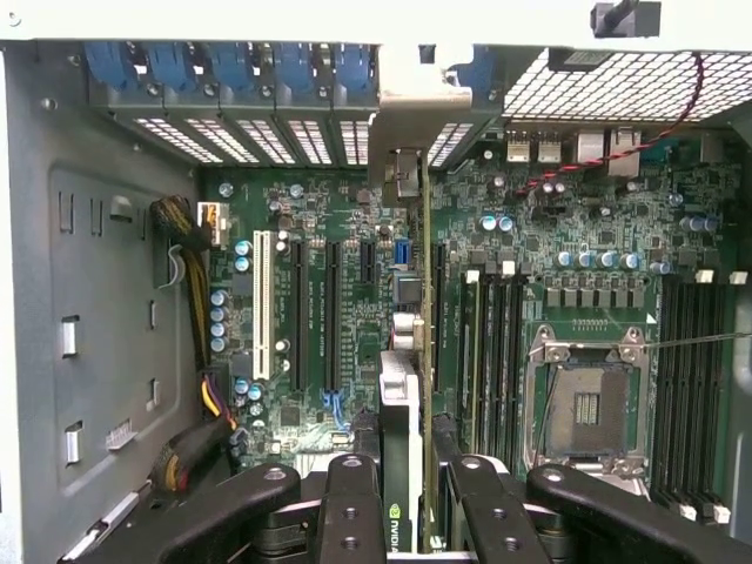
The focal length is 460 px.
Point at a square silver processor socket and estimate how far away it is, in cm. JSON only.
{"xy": [584, 405], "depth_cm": 28.4}
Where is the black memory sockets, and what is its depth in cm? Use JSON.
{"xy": [494, 351], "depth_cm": 28.1}
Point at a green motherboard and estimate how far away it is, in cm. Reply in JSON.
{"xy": [311, 200], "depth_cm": 27.7}
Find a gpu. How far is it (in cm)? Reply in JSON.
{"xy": [402, 410], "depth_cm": 13.1}
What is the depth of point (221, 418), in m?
0.230
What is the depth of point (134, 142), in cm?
20.0
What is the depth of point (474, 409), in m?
0.254
